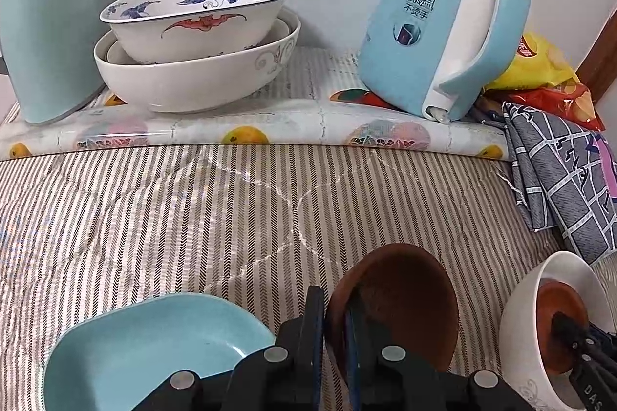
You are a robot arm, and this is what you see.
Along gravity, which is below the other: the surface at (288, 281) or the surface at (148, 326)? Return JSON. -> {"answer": "surface at (288, 281)"}
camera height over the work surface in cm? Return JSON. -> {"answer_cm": 18.5}
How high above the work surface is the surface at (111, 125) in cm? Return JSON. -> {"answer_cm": 1.9}
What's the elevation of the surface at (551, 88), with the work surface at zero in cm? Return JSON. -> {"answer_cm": 8.1}
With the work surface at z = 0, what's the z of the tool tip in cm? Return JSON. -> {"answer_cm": 5.8}
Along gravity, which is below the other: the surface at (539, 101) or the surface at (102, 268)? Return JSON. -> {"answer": "surface at (102, 268)"}
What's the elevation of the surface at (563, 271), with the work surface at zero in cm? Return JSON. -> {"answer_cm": 5.0}
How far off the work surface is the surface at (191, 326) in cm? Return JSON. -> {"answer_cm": 2.6}
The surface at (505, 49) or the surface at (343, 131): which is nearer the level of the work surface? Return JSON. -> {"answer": "surface at (343, 131)"}
